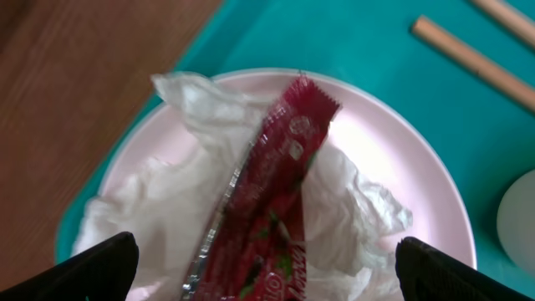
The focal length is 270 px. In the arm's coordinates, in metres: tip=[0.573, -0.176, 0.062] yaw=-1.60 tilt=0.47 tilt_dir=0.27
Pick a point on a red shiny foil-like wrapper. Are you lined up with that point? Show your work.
Red shiny foil-like wrapper: pixel (261, 247)
Going straight down, the gripper lands at: (272, 233)
Gap right in the image ≈ -0.004 m
Gap up in the image ≈ -0.005 m
Image right, in the arm's axes = (cos(yaw), sin(yaw)) = (cos(-1.60), sin(-1.60)) = (-0.029, -1.000)
Image up, in the arm's axes = (-sin(yaw), cos(yaw)) = (1.000, -0.029)
Move = gap right × image right + gap up × image up = -0.004 × (-0.029, -1.000) + (-0.005) × (1.000, -0.029) = (-0.005, 0.004) m
Goal = tip + move = (0.573, -0.176) + (-0.005, 0.004) = (0.568, -0.172) m
Length of the move = √((-0.005)² + 0.004²) = 0.006 m
Lined up (within 0.02 m)? 0.006 < 0.02, so yes
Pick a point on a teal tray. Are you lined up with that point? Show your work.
Teal tray: pixel (343, 38)
Going straight down, the gripper lands at: (272, 233)
Gap right in the image ≈ 0.032 m
Gap up in the image ≈ 0.096 m
Image right, in the arm's axes = (cos(yaw), sin(yaw)) = (cos(-1.60), sin(-1.60)) = (-0.029, -1.000)
Image up, in the arm's axes = (-sin(yaw), cos(yaw)) = (1.000, -0.029)
Move = gap right × image right + gap up × image up = 0.032 × (-0.029, -1.000) + 0.096 × (1.000, -0.029) = (0.095, -0.035) m
Goal = tip + move = (0.573, -0.176) + (0.095, -0.035) = (0.668, -0.211) m
Length of the move = √(0.095² + (-0.035)²) = 0.101 m
Lined up (within 0.02 m)? 0.101 ≥ 0.02, so no
